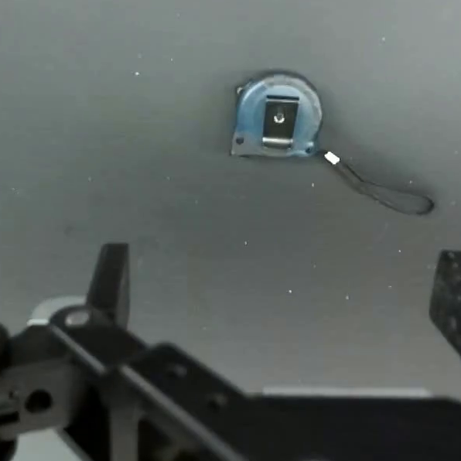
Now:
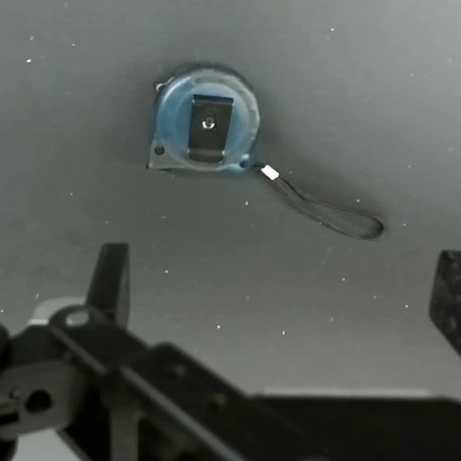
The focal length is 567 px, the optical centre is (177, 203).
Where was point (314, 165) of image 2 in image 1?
[370, 152]
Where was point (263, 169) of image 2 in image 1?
[326, 155]
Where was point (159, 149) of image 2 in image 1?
[240, 139]
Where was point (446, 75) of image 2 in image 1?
out of view
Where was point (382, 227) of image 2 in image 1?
[433, 204]
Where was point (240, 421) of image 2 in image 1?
on the gripper
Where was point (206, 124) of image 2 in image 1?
[277, 119]
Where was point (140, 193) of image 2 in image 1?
[223, 177]
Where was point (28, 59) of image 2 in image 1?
[136, 71]
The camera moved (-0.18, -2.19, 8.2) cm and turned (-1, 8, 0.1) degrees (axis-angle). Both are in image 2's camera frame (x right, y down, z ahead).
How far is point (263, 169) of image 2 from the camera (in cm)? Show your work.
Match in image 1: (326, 155)
Lens distortion: small
Corrected for the turn = (326, 155) rotated by (1, -8, -0.1) degrees = (244, 146)
Parallax in y = 146 - 169 = -23 px
Pixels from centre = 146 - 203 = -57 px
Depth = (focal length * move down - pixels from centre * move ahead) / parallax = (567 * (-2.19) - (-57) * 8.2) / (-23) = (-1241.73 - (-467.4)) / (-23) = -774.33 / (-23) = 33.7 cm
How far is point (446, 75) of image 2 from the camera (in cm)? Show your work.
Match in image 1: out of view, so can't triangulate
Estimated depth ~ 33.3 cm
